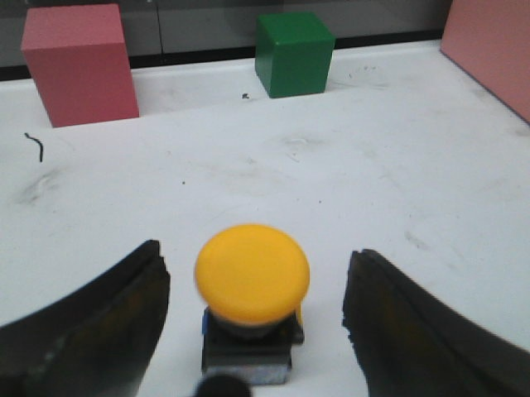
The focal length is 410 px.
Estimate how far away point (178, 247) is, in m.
0.224
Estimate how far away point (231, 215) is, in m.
0.243
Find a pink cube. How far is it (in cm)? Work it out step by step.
Position in the image: (74, 50)
Opposite edges: (31, 73), (126, 54)
Size in the image = sqrt((126 - 31)^2 + (73 - 54)^2) = 97 px
Physical size ≈ 5.8 cm
Depth = focal length * physical size / size in the image = 410 * 5.8 / 97 = 24.5 cm
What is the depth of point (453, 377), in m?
0.070
